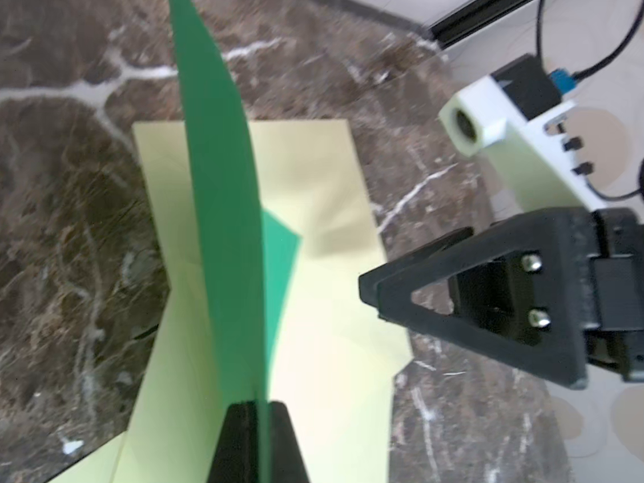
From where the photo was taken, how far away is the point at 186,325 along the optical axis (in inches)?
7.64

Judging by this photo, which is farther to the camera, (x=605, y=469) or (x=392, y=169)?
(x=605, y=469)

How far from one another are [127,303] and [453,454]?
310mm

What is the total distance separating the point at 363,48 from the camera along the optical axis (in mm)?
384

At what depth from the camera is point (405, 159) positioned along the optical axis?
40.4cm

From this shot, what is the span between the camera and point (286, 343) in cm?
24.4

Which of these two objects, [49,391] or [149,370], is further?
[149,370]

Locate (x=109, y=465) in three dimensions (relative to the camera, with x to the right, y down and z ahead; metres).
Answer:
(-0.090, 0.089, 0.158)

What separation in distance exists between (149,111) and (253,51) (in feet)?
0.342

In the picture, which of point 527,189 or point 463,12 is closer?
point 527,189

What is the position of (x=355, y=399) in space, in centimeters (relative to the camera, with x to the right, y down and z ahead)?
(2.0, 10.1, 28.5)

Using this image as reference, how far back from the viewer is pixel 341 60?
34.9 cm

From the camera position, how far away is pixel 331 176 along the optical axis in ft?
1.012

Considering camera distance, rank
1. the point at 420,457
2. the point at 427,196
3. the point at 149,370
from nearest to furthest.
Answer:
the point at 149,370, the point at 420,457, the point at 427,196

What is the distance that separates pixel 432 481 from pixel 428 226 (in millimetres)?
205

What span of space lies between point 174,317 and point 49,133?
0.335 feet

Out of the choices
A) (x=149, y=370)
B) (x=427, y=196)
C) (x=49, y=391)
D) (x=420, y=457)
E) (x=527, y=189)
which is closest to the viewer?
(x=49, y=391)

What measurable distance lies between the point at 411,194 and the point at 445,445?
20.6cm

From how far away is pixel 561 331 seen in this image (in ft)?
0.517

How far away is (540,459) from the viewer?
50.4 centimetres

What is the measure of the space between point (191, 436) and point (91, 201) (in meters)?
0.117

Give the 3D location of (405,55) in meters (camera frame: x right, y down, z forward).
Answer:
(0.094, -0.204, 0.453)

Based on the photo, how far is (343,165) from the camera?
1.060 feet
